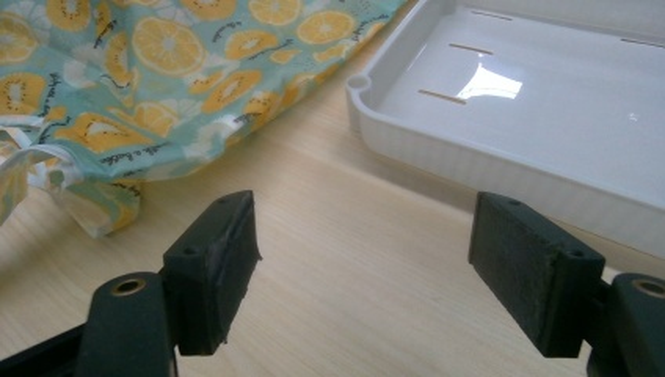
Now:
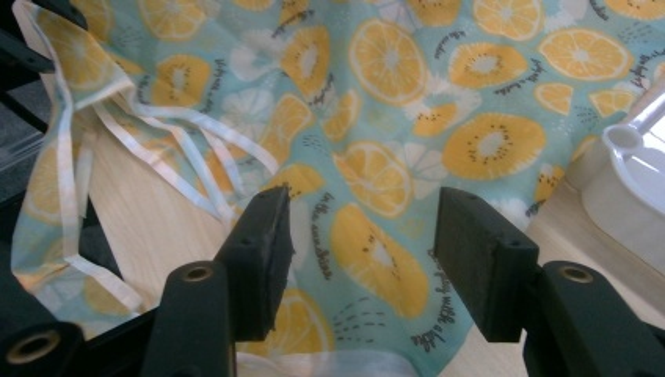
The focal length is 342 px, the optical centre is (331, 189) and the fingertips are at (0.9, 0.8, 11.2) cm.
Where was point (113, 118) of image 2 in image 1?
out of view
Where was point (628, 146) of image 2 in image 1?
[360, 86]
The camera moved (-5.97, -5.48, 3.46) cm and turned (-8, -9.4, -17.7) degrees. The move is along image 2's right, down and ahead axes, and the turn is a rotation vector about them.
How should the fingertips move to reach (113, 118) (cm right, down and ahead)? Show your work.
Same point in image 1: out of view, so can't triangulate
Estimated depth ~ 22.1 cm
Right of the camera = (x - centre x) * depth / focal length = (113 - 331) * 22.1 / 342 = -14.1 cm
Down from the camera = (y - centre y) * depth / focal length = (118 - 189) * 22.1 / 342 = -4.6 cm
From the fingertips = (right, down, depth) - fingertips = (-14.1, -4.6, 22.1) - (0.9, 0.8, 11.2) = (-15.0, -5.4, 10.9) cm
If I closed now, would that point be between the fingertips? no
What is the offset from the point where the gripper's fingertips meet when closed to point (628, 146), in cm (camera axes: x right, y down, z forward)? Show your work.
Same point in image 1: (360, 86)
Lens distortion: small
With the camera's turn undone = (360, 86) rotated by (8, 9.4, 17.7) degrees = (461, 51)
Shift in x = 461 - 628 = -167 px
Pixels from centre = 461 - 331 = 130 px
Depth = (focal length * move right - pixels from centre * move ahead) / shift = (342 * (-5.97) - 130 * 3.46) / (-167) = (-2041.74 - 449.8) / (-167) = -2491.54 / (-167) = 14.9 cm
Right of the camera ~ 13.1 cm
Down from the camera ~ -1.9 cm
From the fingertips = (right, down, depth) - fingertips = (13.1, -1.9, 14.9) - (0.9, 0.8, 11.2) = (12.2, -2.7, 3.7) cm
If I closed now, would that point be between the fingertips? no
